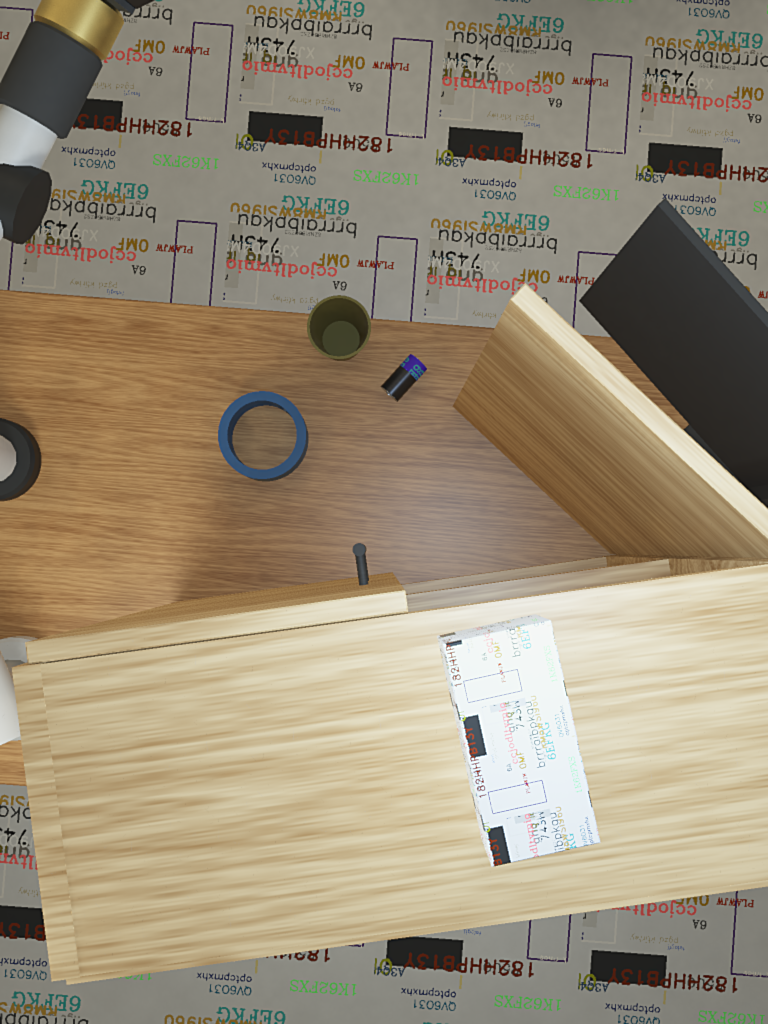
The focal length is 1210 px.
A straight line from the box located at x=518, y=739 to the cup located at x=339, y=327 would be 0.76 metres long.
The straight-line distance between the spot at pixel x=10, y=423 and the spot at pixel x=150, y=96 is 1.12 metres.
Of the battery located at x=403, y=377 and the box located at x=518, y=739, nearest the camera position is the box.
Seen from the camera, the spot at pixel x=363, y=325 lies at a depth of 1.33 metres.
The depth gap between the spot at pixel x=394, y=809 and the farther spot at pixel x=23, y=647 is 0.56 metres.
In this image, the depth of the cup located at x=339, y=327 is roughly 1.37 metres.
Between the spot at pixel x=10, y=423 and the spot at pixel x=344, y=238, the more distant from the lens is the spot at pixel x=344, y=238.
